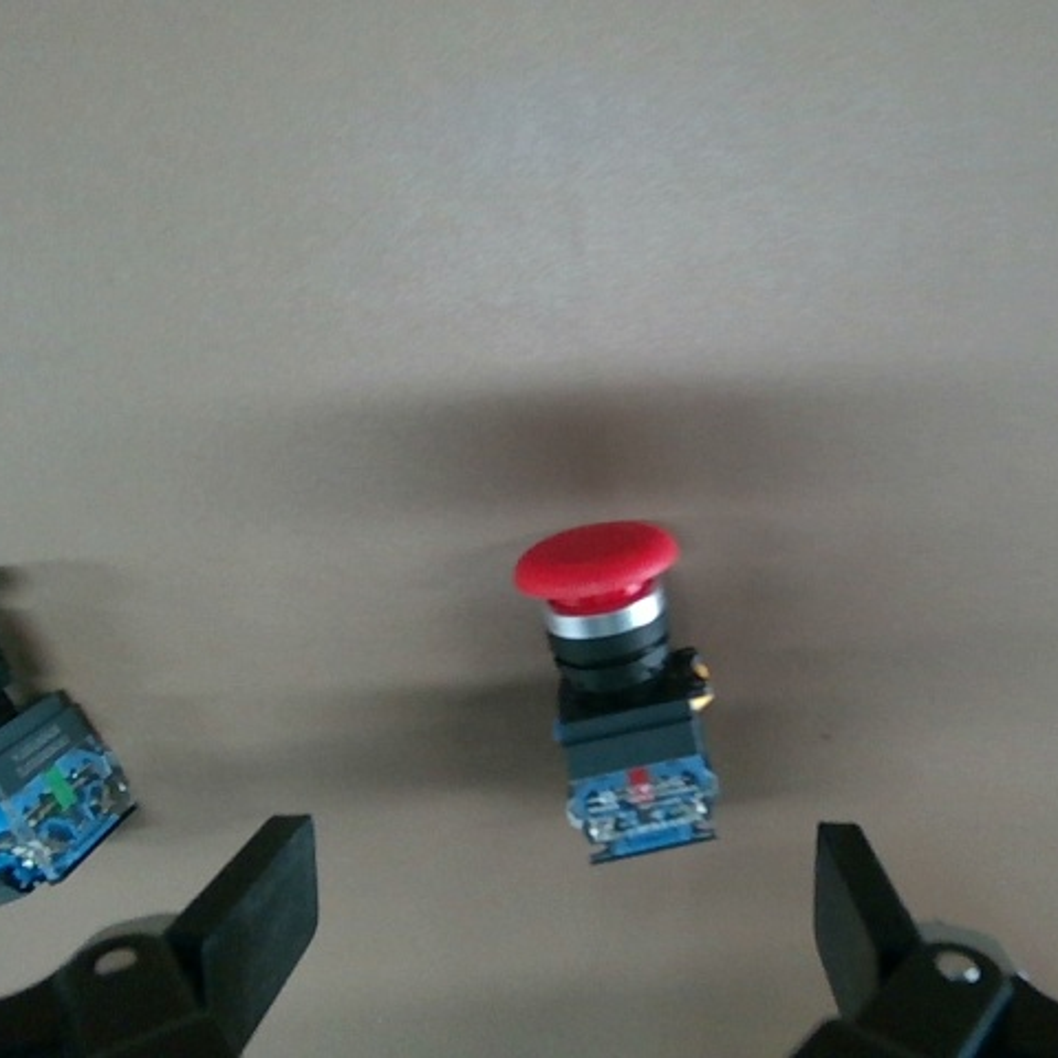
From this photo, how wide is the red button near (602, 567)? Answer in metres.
0.035 metres.

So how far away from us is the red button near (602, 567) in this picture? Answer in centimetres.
19.6 centimetres.

